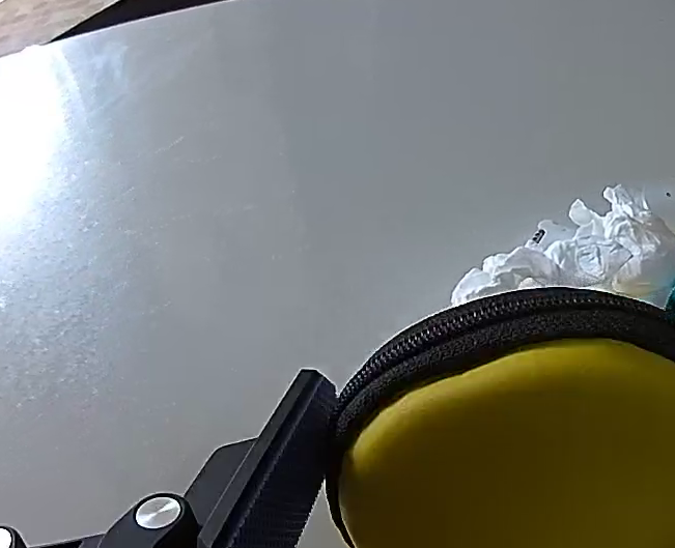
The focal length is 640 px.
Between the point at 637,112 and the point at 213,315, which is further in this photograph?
the point at 637,112

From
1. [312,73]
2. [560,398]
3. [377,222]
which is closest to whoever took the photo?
[560,398]

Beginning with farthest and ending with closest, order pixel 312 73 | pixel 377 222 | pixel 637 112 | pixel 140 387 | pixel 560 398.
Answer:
pixel 312 73, pixel 637 112, pixel 377 222, pixel 140 387, pixel 560 398

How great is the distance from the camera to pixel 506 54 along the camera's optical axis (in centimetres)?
40.1

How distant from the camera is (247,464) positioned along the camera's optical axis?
92 millimetres

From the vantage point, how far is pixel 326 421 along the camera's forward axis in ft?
0.360

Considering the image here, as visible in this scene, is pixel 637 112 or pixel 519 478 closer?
pixel 519 478

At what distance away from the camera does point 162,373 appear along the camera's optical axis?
27.5 cm

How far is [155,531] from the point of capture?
78mm

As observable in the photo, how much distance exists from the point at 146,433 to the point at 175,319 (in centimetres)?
5.8

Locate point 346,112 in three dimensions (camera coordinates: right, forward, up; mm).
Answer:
(3, 377, 96)

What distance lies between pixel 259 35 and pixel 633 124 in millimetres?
275

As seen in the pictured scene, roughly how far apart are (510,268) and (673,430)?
147 mm

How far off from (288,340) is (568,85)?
0.792 ft

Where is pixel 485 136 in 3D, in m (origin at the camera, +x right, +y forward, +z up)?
(0.082, 0.347, 0.078)

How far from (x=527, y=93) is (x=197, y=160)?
20.4 cm

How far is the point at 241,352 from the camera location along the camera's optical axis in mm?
277

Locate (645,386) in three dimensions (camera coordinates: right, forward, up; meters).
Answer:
(0.045, 0.086, -0.018)

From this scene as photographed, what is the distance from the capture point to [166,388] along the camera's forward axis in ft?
0.887

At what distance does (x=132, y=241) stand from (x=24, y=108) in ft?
0.655

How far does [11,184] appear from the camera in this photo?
1.238 ft

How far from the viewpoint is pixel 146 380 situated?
0.274 m
